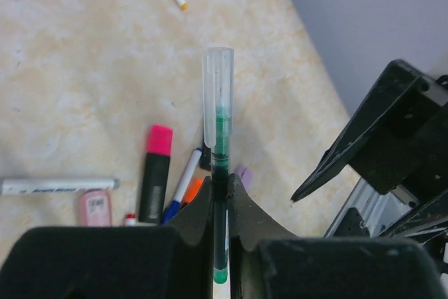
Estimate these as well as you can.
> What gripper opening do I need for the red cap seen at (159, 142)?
approx. 24mm
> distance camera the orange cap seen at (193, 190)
approx. 120mm
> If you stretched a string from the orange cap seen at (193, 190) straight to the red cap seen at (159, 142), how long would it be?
approx. 191mm
